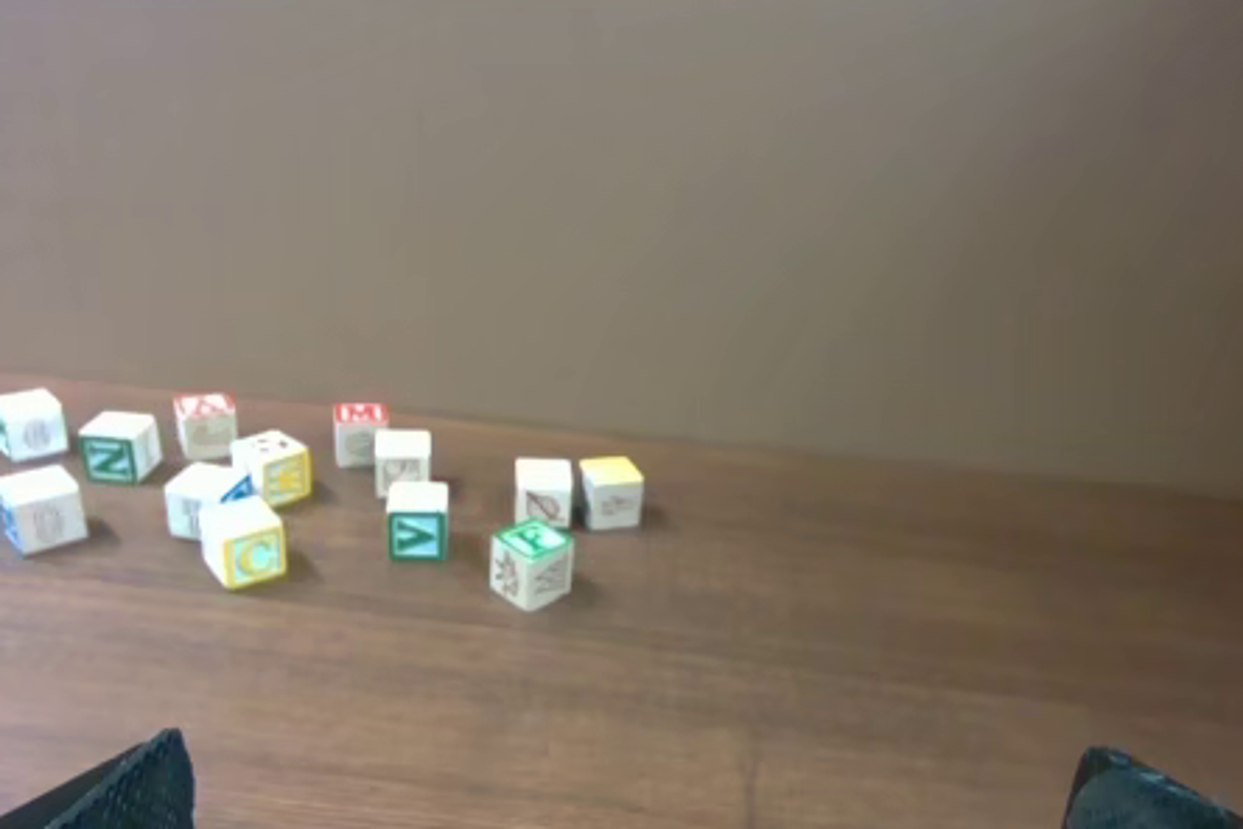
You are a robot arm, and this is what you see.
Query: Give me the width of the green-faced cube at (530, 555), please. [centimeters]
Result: 3.9 cm or so.
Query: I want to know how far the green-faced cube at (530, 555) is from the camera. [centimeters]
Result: I'd say 42.8 cm.
